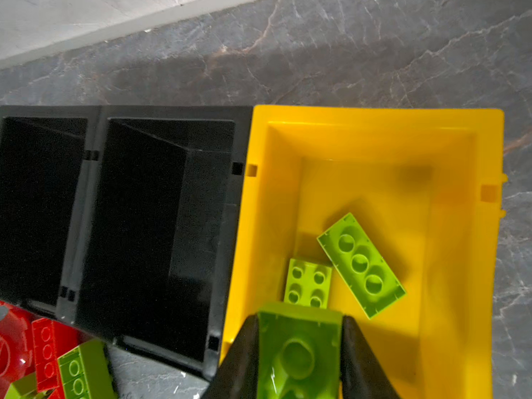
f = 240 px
If the two vertical halves of the frame changed places, would the lime green lego at <368, 276> be found to the left of the centre line?
Answer: yes
Which half, top or bottom, does the yellow container at <407, 168> occupy after the frame is given a three-quarter turn anticlockwise?
Answer: bottom
